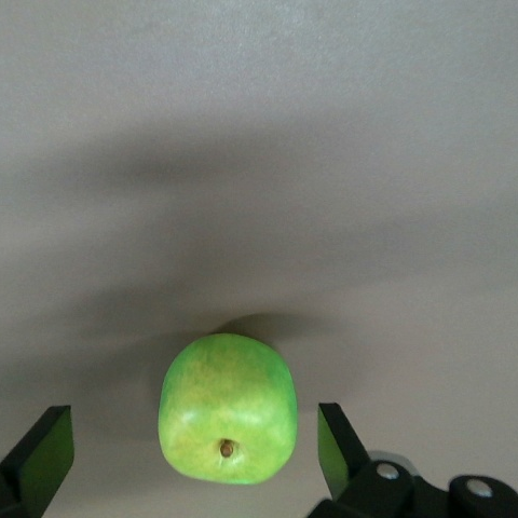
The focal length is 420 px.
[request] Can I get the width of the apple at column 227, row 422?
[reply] 7.7 cm
